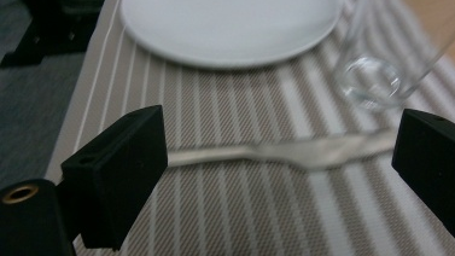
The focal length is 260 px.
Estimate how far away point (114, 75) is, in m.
0.206
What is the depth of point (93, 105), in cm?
18.7
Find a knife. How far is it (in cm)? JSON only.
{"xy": [302, 152], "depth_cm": 16.3}
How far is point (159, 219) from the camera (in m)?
0.141
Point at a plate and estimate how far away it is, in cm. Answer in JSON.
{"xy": [233, 11], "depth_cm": 25.9}
